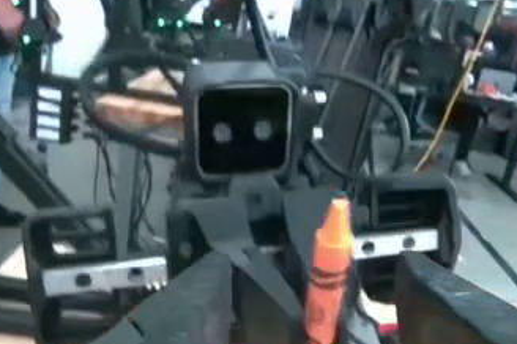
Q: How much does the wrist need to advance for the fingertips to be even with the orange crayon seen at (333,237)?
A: 0.5 in from the fingertips.
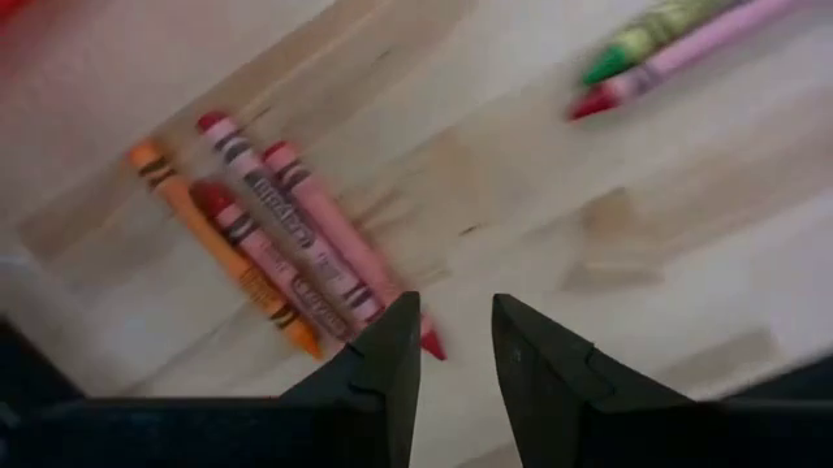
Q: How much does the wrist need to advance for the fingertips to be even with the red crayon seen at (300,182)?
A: 1.3 in from the fingertips.
